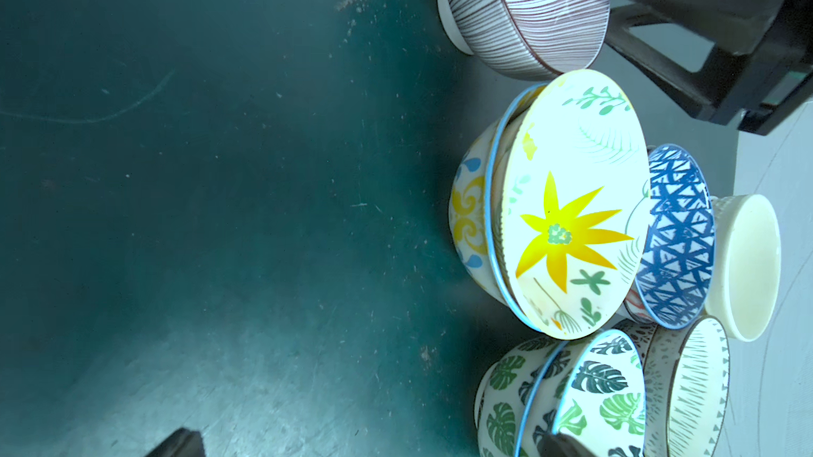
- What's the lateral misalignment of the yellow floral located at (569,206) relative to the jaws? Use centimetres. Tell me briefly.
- Close to 11.8 cm right.
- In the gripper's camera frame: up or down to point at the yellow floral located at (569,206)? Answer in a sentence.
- Nudge it up.
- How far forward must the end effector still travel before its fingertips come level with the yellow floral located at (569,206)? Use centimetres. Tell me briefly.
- About 14.3 cm.
